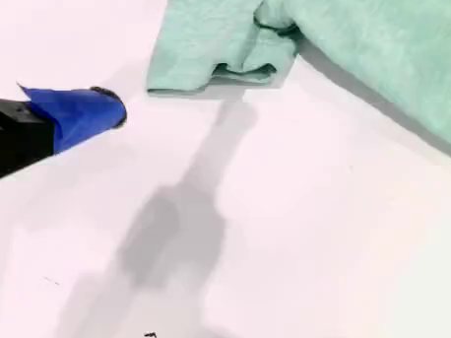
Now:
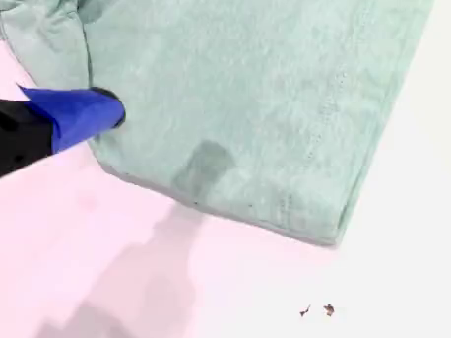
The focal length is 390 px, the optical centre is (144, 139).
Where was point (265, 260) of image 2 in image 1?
out of view
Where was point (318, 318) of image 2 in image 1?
out of view
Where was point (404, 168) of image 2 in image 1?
out of view
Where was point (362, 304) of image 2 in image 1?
out of view
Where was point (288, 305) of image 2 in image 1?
out of view
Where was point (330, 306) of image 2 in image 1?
out of view
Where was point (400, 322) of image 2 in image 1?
out of view
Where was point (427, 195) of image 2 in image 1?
out of view
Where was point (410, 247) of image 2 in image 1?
out of view
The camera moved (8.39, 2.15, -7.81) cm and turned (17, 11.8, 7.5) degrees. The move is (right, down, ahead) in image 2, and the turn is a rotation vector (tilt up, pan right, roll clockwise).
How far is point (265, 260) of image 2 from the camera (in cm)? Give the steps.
In image 1: out of view, so can't triangulate
Estimated depth ≈ 12.6 cm
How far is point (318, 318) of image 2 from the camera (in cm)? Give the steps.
In image 1: out of view, so can't triangulate
Estimated depth ≈ 11.2 cm
